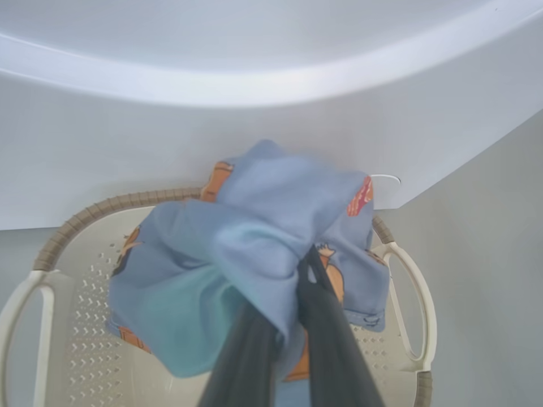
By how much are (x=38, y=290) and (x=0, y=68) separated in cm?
16.0

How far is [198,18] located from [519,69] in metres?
0.222

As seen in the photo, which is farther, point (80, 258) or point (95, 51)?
point (80, 258)

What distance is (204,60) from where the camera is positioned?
6.58 inches

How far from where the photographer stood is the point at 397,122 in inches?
8.73

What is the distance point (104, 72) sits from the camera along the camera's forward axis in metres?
0.161

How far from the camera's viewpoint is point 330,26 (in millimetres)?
160

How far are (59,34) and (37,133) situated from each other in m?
0.064

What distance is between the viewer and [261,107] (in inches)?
7.70

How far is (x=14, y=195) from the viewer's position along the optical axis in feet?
0.732

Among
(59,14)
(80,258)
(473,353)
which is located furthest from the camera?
(473,353)

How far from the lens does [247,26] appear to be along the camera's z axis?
6.08 inches

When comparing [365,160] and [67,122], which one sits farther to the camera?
[365,160]

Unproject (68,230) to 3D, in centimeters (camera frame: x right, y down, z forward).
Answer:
(-15.6, 2.1, 22.5)

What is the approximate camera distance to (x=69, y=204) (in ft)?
0.807

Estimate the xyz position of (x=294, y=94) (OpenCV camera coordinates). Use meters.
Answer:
(0.016, -0.075, 0.193)

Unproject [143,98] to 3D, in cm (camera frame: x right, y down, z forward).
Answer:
(-7.7, -6.4, 17.7)

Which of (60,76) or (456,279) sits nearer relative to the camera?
(60,76)

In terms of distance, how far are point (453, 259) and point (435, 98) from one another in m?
0.372

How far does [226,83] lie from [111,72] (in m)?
0.063

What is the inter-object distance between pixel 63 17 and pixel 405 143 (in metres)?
0.252

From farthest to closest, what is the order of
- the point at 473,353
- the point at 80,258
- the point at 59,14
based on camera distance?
the point at 473,353 > the point at 80,258 > the point at 59,14

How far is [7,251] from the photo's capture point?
0.310 metres
